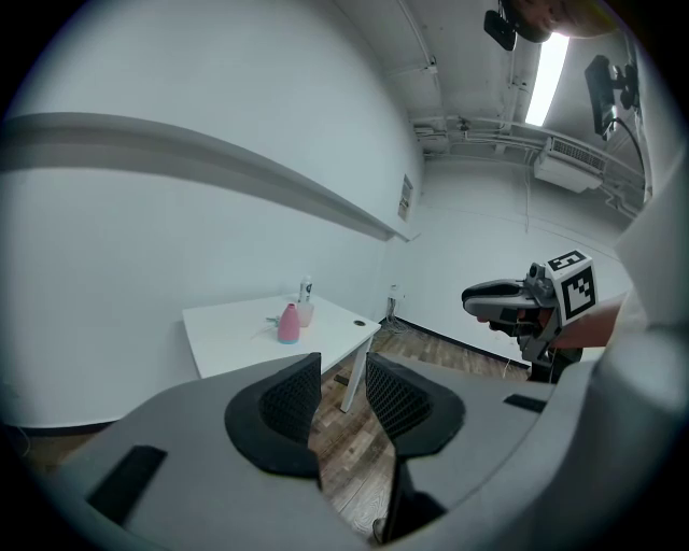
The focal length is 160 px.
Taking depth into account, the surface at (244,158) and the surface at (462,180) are 309 centimeters apart.
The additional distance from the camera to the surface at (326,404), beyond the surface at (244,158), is 45 centimeters.
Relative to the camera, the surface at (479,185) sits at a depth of 202 centimeters.
